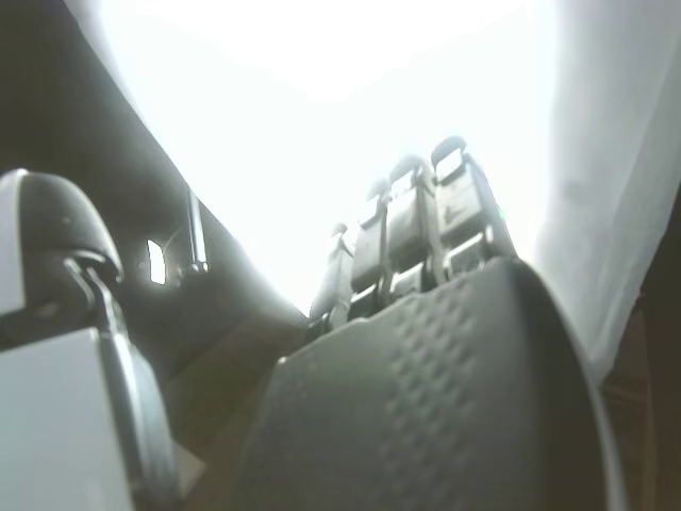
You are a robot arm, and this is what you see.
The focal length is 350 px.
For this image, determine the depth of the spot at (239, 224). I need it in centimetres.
About 67.1 cm.
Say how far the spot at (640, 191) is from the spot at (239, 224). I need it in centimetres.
Best guess: 60.4 cm.
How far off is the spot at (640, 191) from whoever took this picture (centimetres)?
Somewhere near 30.5 cm.
